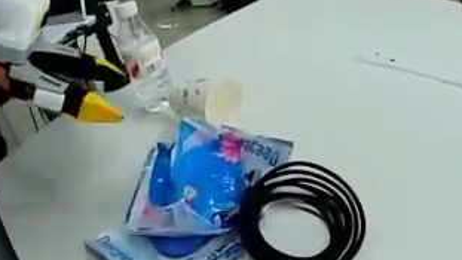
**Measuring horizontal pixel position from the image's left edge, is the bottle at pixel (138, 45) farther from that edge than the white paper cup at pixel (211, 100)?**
no

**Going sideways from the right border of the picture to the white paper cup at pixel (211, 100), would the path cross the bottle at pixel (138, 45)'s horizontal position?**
no

